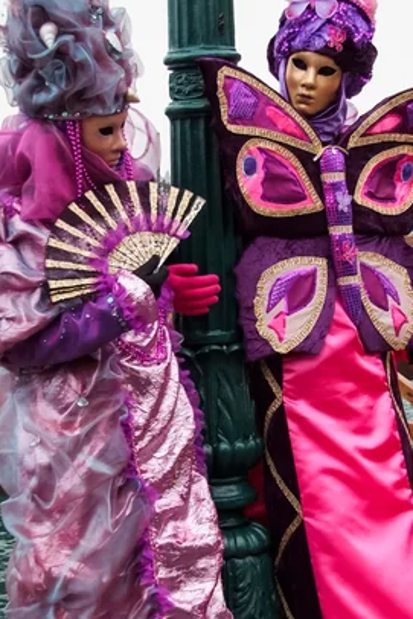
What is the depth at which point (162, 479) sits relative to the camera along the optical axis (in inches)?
91.3

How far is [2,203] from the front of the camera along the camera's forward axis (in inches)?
91.6

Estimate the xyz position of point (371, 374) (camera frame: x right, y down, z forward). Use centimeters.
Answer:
(35, 14, 257)

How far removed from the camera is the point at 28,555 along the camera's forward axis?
2.30m

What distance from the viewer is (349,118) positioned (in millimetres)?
2863

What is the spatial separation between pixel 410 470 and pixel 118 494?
0.66 meters

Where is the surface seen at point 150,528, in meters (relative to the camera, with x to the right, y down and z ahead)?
(-0.11, 0.41, 2.29)

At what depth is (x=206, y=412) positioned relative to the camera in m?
2.53

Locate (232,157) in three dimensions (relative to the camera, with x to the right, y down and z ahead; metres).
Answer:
(0.05, -0.31, 2.51)

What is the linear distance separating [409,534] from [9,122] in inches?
45.7

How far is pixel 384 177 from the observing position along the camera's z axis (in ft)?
8.75

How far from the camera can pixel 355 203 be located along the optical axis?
2.61 m

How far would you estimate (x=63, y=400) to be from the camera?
2.31m

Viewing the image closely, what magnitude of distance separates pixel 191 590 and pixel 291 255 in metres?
0.73

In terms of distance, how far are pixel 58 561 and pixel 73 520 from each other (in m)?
0.08

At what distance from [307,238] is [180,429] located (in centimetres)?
52

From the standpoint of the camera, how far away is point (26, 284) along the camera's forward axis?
2.25m

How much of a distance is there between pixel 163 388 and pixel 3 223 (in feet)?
1.42
